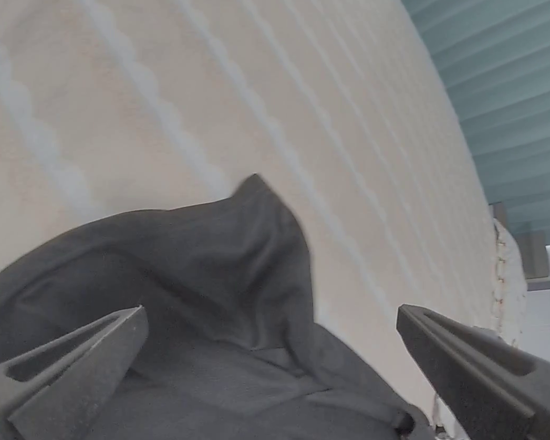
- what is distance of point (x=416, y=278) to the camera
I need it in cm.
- 39.1 centimeters
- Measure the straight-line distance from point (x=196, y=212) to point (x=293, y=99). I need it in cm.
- 15.9 centimeters
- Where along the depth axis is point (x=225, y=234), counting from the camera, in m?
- 0.171 meters
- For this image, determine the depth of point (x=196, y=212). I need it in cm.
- 16.8 centimeters
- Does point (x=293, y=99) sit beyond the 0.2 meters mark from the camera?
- yes
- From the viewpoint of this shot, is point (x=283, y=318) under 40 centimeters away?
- yes
